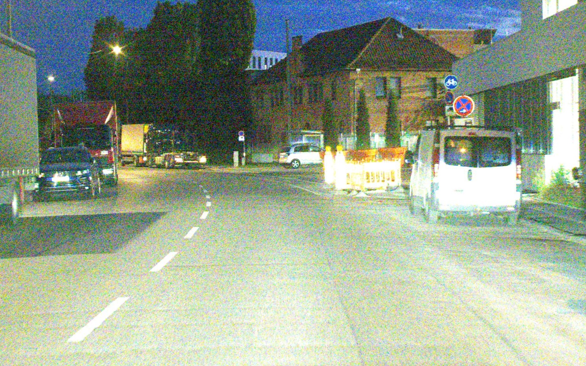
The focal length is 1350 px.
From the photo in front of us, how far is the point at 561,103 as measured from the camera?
39132 mm

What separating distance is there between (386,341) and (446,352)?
71cm

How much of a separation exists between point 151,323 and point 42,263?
7.39 metres

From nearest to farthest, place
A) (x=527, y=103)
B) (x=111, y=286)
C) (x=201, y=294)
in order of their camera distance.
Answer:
(x=201, y=294)
(x=111, y=286)
(x=527, y=103)

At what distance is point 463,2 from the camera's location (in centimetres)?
3828

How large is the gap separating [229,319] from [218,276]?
4.29m

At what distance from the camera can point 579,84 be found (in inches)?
1433

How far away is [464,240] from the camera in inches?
927

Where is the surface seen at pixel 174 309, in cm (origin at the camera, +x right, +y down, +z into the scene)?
(-115, 122, 1312)

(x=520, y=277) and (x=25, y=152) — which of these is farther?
(x=25, y=152)

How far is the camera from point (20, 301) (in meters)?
14.1

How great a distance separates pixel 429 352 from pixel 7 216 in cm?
1892

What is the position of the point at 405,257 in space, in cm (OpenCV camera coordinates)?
(164, 108, 1969)

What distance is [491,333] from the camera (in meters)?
11.4

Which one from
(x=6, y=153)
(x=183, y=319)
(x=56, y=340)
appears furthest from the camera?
(x=6, y=153)

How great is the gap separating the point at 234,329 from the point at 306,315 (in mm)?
1139

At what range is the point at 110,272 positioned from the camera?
57.4ft

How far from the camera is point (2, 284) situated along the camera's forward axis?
53.0 ft

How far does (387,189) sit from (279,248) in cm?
2442

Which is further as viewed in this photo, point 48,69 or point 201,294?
point 48,69

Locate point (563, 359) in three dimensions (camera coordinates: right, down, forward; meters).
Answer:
(2.03, 1.31, 10.12)

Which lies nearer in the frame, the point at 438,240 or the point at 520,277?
the point at 520,277

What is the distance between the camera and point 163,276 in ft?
54.2
